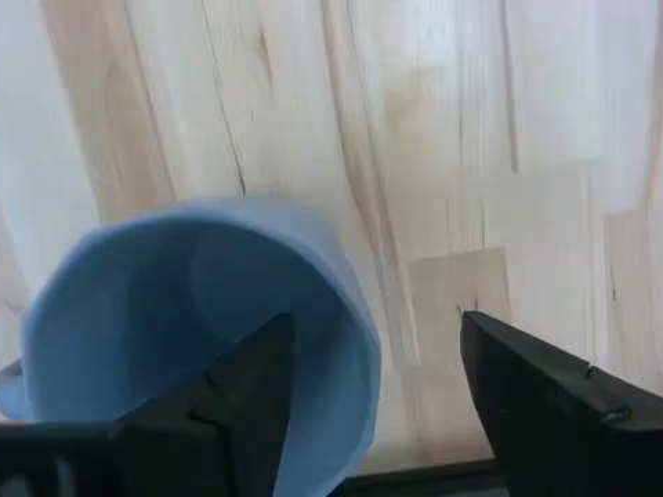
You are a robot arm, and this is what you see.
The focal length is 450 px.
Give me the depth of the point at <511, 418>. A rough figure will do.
Roughly 82mm

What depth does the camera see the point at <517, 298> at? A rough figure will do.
Roughly 204mm

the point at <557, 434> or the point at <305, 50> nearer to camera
The point at <557, 434>

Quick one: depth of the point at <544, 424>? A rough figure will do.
Roughly 72mm

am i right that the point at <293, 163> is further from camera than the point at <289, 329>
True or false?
True

